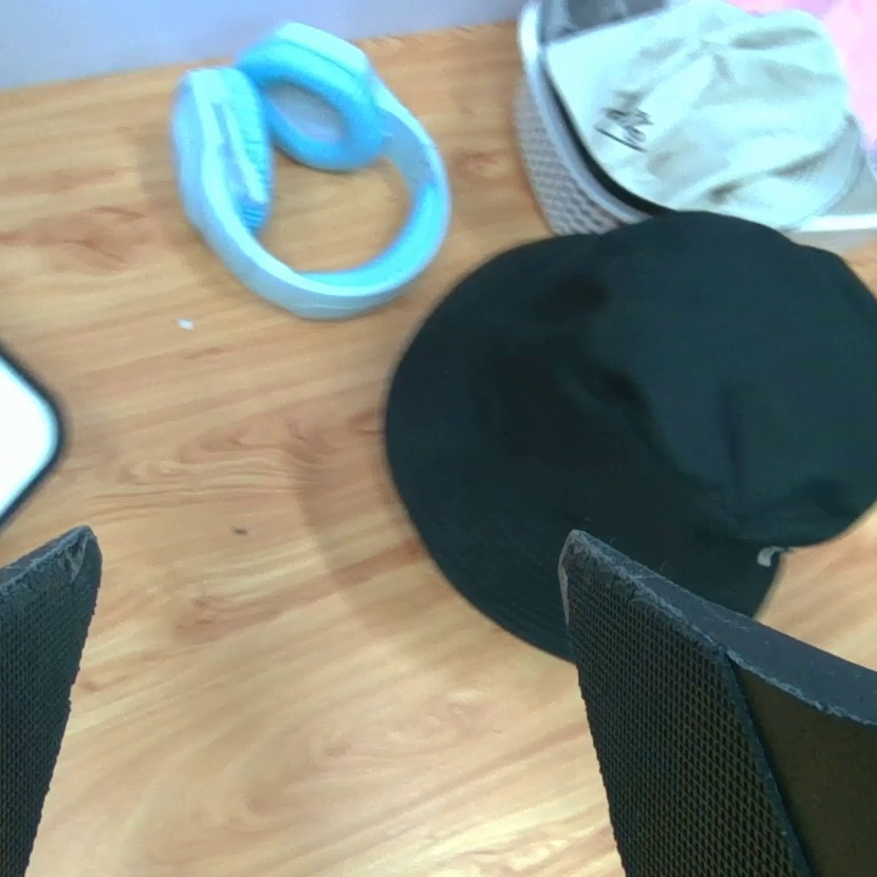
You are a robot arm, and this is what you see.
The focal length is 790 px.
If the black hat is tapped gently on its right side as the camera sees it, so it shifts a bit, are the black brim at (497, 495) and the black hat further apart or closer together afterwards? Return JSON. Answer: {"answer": "closer together"}
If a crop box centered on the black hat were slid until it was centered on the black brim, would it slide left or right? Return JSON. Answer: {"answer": "left"}
